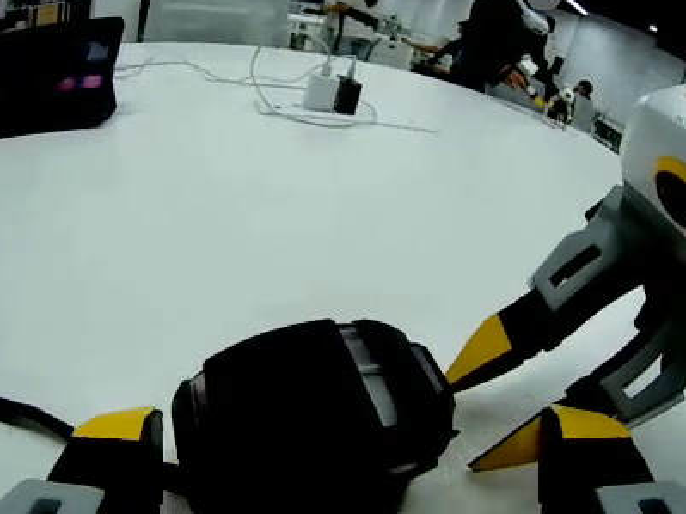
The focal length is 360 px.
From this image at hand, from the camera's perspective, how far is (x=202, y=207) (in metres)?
0.268

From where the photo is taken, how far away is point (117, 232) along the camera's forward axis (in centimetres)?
22.2

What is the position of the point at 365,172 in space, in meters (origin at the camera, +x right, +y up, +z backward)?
(0.023, 0.090, -0.382)

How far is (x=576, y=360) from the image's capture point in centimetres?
22.9

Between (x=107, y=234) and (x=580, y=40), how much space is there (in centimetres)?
707.9

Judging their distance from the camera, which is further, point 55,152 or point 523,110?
point 523,110

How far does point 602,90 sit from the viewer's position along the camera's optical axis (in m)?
4.334

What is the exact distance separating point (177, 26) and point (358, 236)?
1024 mm

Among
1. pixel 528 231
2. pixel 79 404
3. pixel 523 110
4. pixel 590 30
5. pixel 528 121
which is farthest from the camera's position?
pixel 590 30

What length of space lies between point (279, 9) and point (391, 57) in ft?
8.550

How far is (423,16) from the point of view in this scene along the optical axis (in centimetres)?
550.5

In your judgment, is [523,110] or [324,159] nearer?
[324,159]

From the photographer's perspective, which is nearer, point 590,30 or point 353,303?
point 353,303

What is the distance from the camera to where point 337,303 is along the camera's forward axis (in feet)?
0.743

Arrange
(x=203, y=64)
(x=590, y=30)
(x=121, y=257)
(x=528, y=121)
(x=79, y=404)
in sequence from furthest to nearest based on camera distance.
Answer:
(x=590, y=30), (x=528, y=121), (x=203, y=64), (x=121, y=257), (x=79, y=404)

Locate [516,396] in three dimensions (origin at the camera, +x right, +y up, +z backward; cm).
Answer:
(10.7, -8.8, -19.6)

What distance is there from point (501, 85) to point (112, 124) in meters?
1.472

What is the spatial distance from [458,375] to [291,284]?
0.117 metres

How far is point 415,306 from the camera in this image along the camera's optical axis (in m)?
0.239

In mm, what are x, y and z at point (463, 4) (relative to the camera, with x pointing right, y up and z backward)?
(2097, 4499, -5072)

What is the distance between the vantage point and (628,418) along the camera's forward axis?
0.097m

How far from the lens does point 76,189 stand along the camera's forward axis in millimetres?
244
